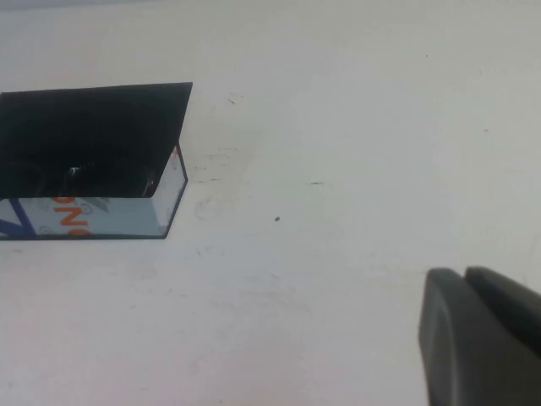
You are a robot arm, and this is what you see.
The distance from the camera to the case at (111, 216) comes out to 0.365 metres.
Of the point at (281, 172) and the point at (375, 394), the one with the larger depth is the point at (281, 172).
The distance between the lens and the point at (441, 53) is 0.544 metres.
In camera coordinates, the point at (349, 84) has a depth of 0.517 metres.
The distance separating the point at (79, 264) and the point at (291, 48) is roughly 0.361 metres.
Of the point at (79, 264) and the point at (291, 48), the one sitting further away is the point at (291, 48).
